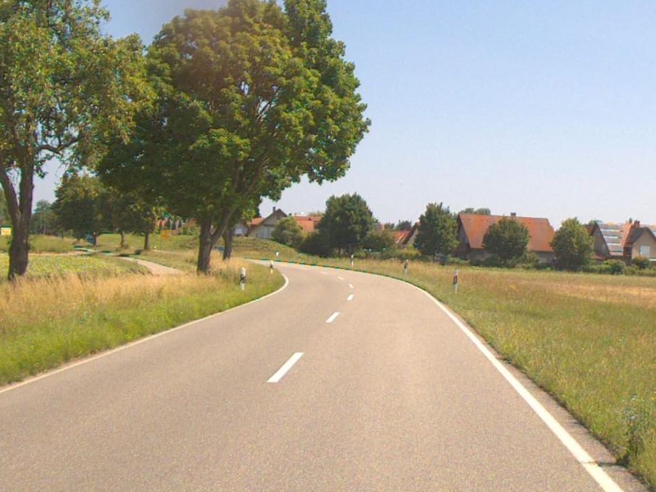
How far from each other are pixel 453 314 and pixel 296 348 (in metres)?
10.9

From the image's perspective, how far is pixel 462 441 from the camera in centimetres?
930

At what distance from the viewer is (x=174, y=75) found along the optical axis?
4906cm

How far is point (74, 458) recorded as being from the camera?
8.72 meters

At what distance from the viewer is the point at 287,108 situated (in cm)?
5158

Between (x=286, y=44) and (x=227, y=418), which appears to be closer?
(x=227, y=418)

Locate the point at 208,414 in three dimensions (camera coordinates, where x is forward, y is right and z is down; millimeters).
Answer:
(10948, -1125, 1519)

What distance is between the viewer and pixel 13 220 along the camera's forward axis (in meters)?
27.7

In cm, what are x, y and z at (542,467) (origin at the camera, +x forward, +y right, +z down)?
(811, 153, 151)

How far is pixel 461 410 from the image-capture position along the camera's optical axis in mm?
11143

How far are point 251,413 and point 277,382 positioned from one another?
2696 millimetres

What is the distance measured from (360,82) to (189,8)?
7.99 metres

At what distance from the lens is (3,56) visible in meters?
23.7

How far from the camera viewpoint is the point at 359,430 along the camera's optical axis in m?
9.95

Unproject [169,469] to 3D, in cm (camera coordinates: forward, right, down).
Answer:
(819, -111, 150)

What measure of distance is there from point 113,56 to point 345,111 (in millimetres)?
23735

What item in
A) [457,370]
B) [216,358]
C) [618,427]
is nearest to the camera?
[618,427]

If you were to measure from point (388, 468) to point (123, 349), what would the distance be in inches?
430

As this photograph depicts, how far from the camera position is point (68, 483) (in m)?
7.71

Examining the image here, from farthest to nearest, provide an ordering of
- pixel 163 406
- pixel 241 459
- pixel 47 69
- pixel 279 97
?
pixel 279 97
pixel 47 69
pixel 163 406
pixel 241 459

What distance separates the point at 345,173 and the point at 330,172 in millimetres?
762

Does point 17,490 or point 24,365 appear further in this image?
point 24,365

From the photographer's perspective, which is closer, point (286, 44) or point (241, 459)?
point (241, 459)
